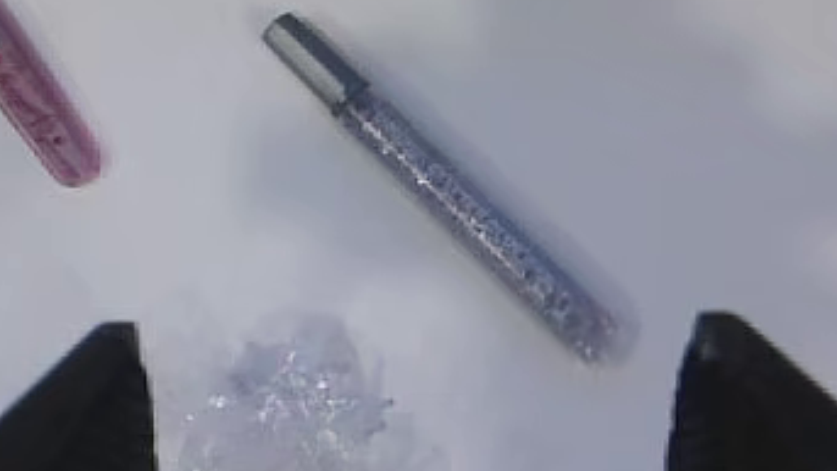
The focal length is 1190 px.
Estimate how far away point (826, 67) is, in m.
0.33
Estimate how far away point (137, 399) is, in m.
0.11
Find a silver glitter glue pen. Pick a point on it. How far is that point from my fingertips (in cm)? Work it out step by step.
Where the fingertips would meet: at (405, 353), depth ≈ 12.1 cm
Silver glitter glue pen: at (450, 186), depth ≈ 32.1 cm
Forward = object depth - fingertip depth = 32.1 - 12.1 = 20.0 cm
Right of the fingertips ≈ 1.0 cm
Down from the fingertips ≈ -0.3 cm
Distance = √(forward² + right² + down²) = √(20.0² + 1.0² + (-0.3)²) = 20.0 cm
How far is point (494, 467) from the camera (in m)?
0.32
